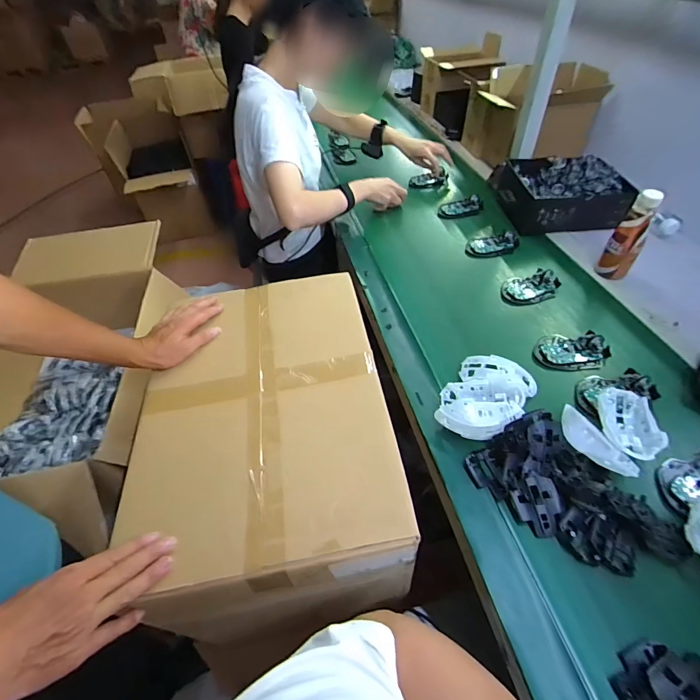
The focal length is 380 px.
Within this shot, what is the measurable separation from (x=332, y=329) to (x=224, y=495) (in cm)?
30.0

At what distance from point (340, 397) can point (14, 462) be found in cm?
68.9

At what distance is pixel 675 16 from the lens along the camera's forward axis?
829 mm

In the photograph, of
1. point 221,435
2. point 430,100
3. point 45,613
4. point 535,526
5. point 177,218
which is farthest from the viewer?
point 177,218

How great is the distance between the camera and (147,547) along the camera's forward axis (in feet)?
1.370

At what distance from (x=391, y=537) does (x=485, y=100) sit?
1.164 m

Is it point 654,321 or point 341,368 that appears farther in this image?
point 654,321

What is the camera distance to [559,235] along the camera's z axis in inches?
34.00

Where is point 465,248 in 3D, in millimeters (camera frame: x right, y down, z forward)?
(262, -230, 862)

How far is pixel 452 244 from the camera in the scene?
0.883 m

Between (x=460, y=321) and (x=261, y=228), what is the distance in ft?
2.156

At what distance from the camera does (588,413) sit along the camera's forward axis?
550 mm

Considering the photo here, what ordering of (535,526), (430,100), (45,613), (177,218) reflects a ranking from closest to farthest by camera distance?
(45,613)
(535,526)
(430,100)
(177,218)

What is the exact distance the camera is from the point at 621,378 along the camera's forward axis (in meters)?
0.587

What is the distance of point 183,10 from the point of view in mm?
2121

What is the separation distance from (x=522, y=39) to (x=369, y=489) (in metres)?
1.673

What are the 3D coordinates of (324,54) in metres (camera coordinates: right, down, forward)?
(-0.059, -0.680, 0.874)

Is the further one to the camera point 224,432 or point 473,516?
point 224,432

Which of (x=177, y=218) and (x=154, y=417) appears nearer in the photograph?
(x=154, y=417)

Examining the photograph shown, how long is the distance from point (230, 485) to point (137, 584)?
13.0 cm

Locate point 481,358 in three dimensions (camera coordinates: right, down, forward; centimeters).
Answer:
(21.3, 1.3, 61.5)

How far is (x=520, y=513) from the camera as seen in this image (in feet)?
1.511

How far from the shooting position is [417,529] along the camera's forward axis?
0.422m
